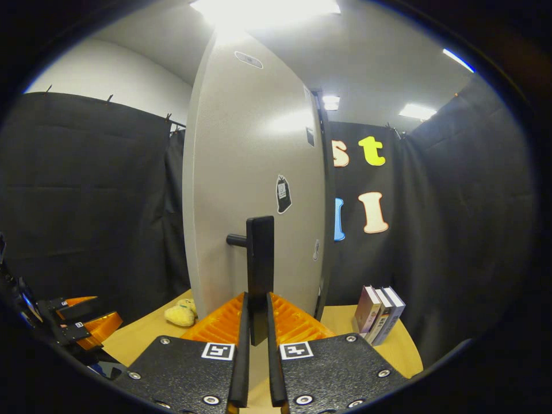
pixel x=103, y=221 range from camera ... 14 inches
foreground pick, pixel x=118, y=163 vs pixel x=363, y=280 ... pixel x=118, y=163
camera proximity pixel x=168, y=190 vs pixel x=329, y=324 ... pixel x=329, y=324
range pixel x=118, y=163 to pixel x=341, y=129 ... 34 inches
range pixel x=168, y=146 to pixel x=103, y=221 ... 14 inches
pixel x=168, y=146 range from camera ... 21 inches
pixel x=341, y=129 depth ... 28 inches
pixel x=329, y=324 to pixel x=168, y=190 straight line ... 26 inches
